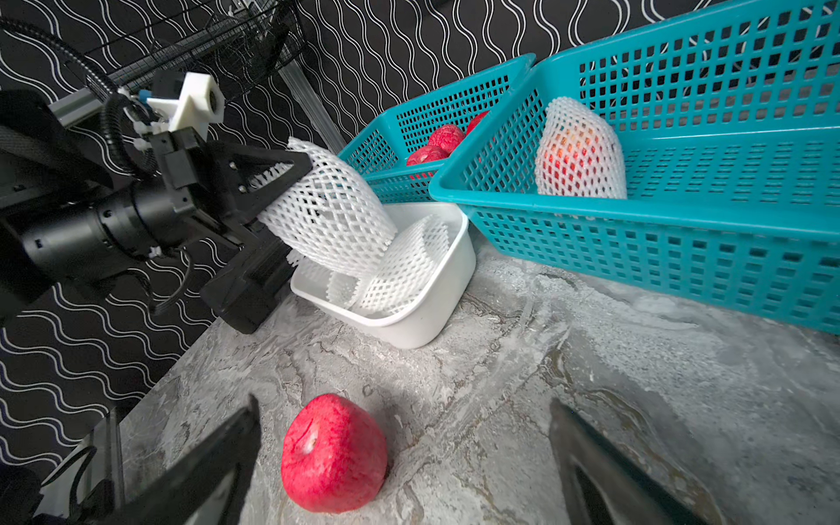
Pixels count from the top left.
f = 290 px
[INFO] wrist cam up-down from the gripper axis to the bare red apple located at (x=334, y=454) (centimetres): down: 11.1
[INFO] the white tub located at (x=431, y=317) along-axis offset from the gripper tips (centimetres): 16.1
[INFO] the white tub located at (x=431, y=317) lateral side relative to the gripper: right
[INFO] tool tip to the bare red apple located at (x=334, y=454) along axis (centimetres): 5.8
